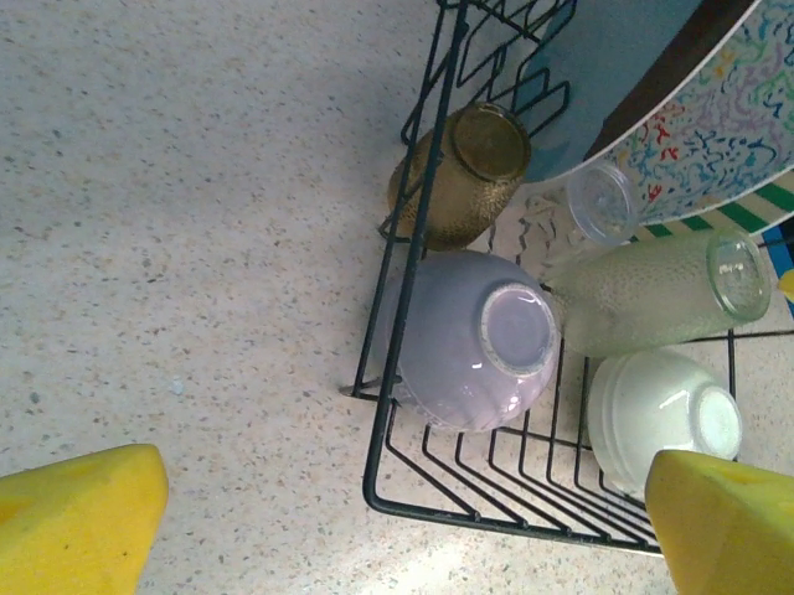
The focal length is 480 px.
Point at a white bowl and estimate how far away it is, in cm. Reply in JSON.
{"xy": [654, 402], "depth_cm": 33.1}
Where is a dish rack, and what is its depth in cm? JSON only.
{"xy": [525, 477], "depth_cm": 35.0}
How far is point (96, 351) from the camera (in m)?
0.249
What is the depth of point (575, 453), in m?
0.375
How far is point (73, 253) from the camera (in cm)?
25.3
